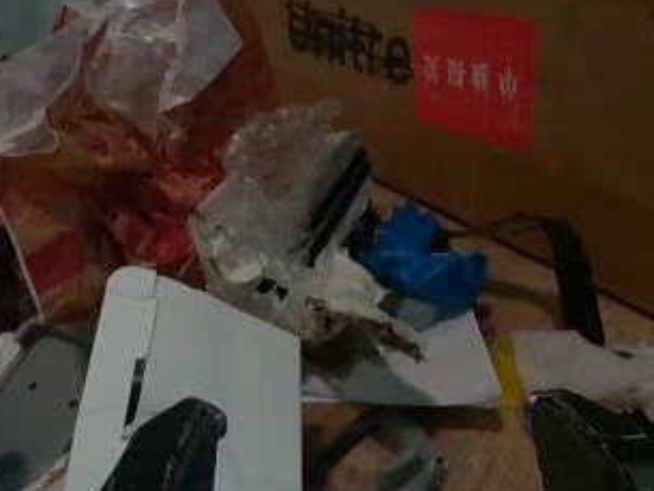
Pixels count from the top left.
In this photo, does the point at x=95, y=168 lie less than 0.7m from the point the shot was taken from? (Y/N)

Y

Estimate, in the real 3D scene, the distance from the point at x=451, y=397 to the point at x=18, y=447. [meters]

0.137

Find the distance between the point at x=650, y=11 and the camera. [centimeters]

35.6

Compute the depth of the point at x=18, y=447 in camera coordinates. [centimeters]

25.9

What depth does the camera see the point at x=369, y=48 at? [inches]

19.5

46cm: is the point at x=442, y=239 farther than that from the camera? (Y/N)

N

